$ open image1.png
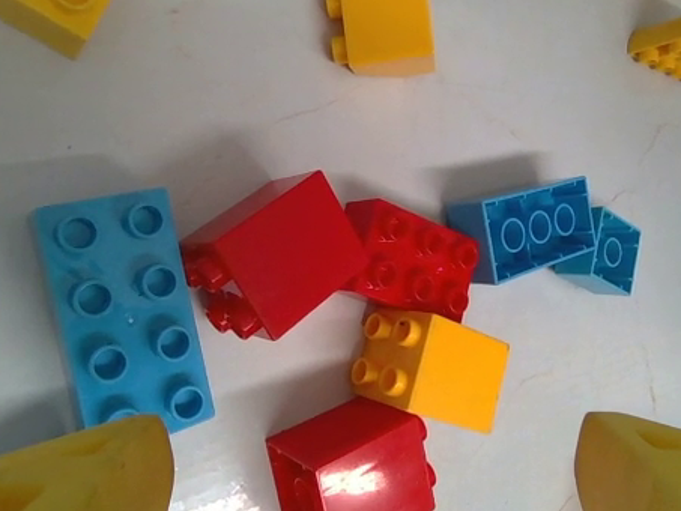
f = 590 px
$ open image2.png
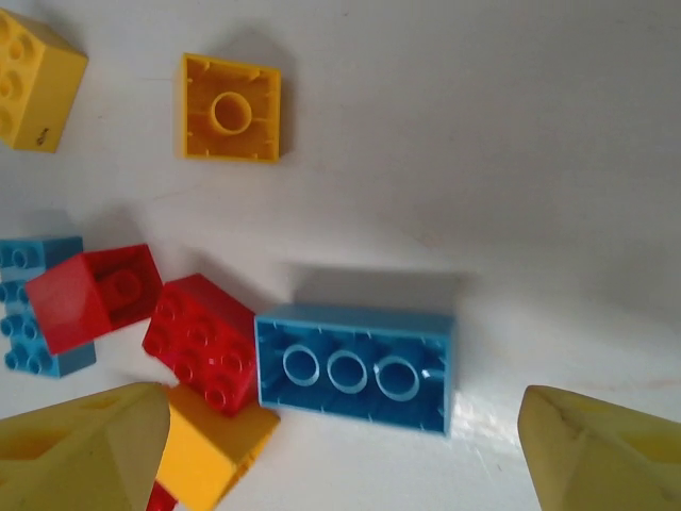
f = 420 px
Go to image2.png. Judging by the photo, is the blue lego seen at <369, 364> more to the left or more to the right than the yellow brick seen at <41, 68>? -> right
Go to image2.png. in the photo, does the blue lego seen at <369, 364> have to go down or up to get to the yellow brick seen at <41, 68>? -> up
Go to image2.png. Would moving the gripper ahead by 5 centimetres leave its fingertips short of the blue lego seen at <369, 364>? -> no
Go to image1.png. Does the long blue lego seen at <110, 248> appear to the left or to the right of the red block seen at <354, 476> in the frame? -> left
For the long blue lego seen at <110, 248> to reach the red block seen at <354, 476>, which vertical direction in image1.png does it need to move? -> down
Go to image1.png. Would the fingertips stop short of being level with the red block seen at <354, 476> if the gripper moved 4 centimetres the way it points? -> yes
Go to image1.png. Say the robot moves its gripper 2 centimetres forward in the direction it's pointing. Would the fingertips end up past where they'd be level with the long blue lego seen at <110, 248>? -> no
